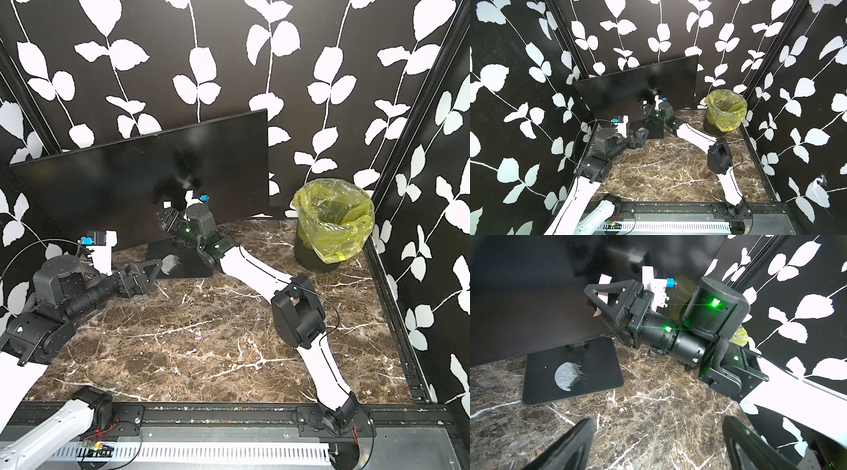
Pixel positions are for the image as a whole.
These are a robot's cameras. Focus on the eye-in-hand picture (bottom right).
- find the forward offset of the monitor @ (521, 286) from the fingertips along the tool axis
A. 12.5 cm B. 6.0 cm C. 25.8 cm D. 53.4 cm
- A. 12.5 cm
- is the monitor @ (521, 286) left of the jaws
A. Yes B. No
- A. Yes
